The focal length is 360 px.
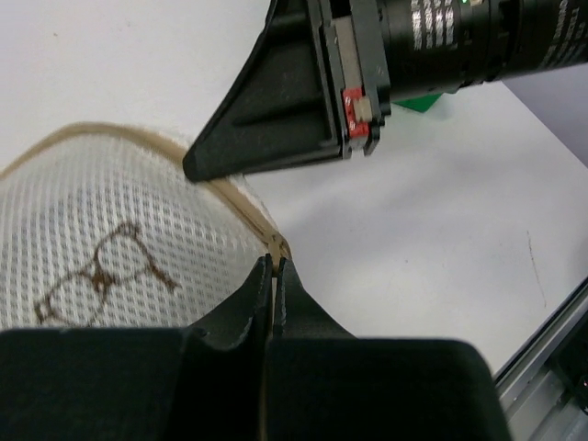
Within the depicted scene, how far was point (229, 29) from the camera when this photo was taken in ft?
1.576

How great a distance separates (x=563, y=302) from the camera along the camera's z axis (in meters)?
0.416

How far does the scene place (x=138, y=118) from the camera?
37.6cm

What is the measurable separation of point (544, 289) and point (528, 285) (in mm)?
22

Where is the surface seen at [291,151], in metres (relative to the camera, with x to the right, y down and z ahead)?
(0.000, -0.034, 0.168)

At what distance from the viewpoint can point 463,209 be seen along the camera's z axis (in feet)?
1.449

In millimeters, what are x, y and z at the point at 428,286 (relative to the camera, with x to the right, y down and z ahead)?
(142, 66, 375)

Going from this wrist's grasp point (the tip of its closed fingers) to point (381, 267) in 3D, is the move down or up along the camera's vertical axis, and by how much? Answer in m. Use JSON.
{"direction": "down", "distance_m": 0.029}

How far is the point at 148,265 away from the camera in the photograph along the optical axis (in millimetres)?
156

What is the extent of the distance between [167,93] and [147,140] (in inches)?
10.10

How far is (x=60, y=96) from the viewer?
14.31 inches

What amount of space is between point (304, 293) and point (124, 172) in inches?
4.47

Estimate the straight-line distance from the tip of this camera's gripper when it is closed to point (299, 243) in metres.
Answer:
0.208

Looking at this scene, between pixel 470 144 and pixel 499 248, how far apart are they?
16.1 cm

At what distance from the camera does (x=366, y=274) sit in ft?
1.186

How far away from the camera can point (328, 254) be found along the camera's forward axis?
36.1 centimetres

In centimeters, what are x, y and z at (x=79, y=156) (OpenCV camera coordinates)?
(-10.1, -3.2, 17.0)

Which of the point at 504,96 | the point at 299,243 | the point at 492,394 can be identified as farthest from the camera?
the point at 504,96

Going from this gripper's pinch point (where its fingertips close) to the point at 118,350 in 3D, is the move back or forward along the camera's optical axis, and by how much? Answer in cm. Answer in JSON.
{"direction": "back", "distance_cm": 11.7}

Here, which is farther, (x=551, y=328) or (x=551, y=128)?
(x=551, y=128)

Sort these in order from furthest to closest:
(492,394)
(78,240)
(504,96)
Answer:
(504,96) > (78,240) > (492,394)

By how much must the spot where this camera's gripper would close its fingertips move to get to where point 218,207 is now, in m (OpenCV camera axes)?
(-0.030, -0.025, 0.022)

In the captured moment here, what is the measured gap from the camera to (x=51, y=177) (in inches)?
6.48

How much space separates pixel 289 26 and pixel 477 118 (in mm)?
477

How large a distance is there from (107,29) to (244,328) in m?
0.477

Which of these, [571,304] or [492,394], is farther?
[571,304]
